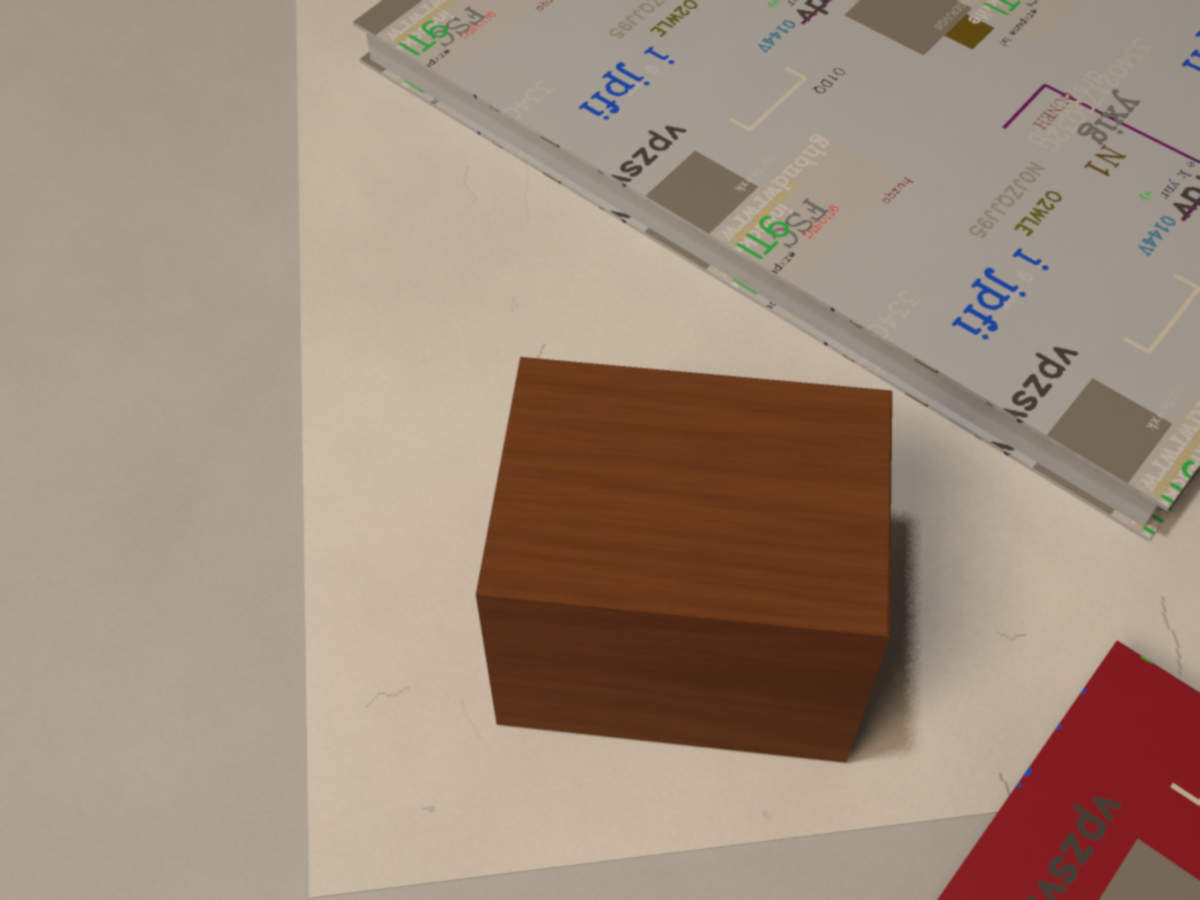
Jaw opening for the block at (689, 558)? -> roughly 57 millimeters
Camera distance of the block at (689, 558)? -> roughly 207 millimeters
